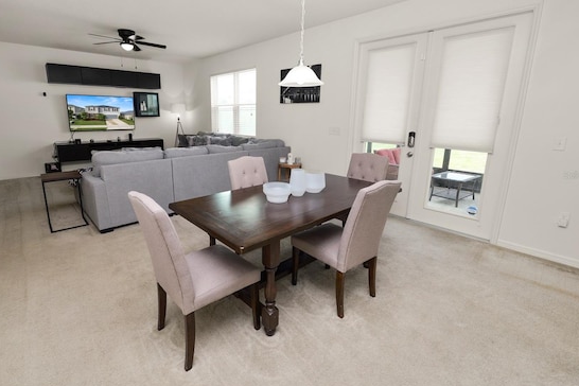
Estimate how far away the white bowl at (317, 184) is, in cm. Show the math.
Endpoints: (315, 172), (315, 193)
Physical size ≈ 16.7 cm
Apparent size = 193 − 172 = 21 px
Focal length ≈ 280 px
Depth = focal length × physical size / apparent size = 280 × 16.7 / 21 = 222.7 cm
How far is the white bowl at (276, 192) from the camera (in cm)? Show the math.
Endpoints: (262, 192), (290, 192)
Physical size ≈ 20.0 cm
Apparent size = 290 − 262 = 28 px
Depth = focal length × physical size / apparent size = 280 × 20.0 / 28 = 200.0 cm
